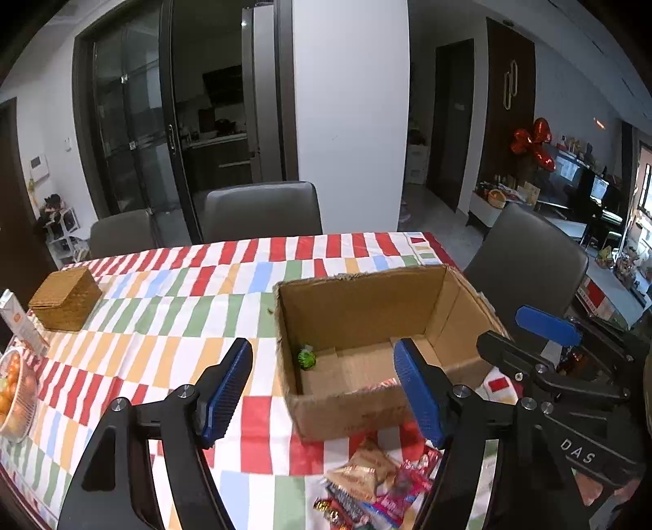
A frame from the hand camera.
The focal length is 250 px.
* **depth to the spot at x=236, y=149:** 286.9 cm
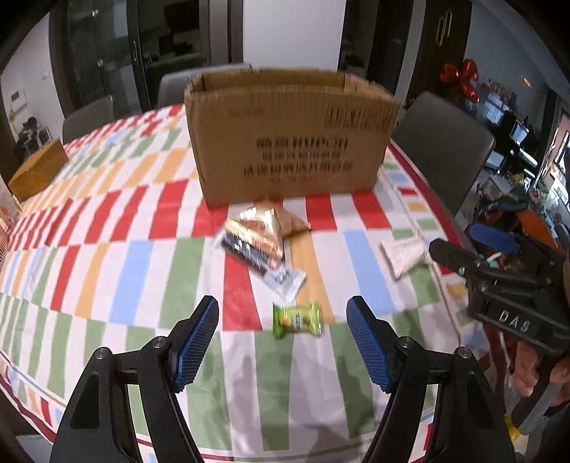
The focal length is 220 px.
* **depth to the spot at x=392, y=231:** 26.5 cm
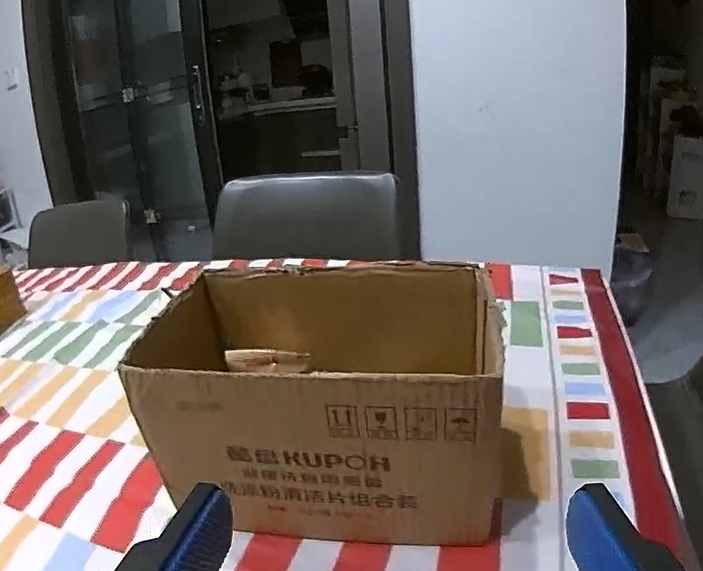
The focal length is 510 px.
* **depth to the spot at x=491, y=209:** 146.2 cm
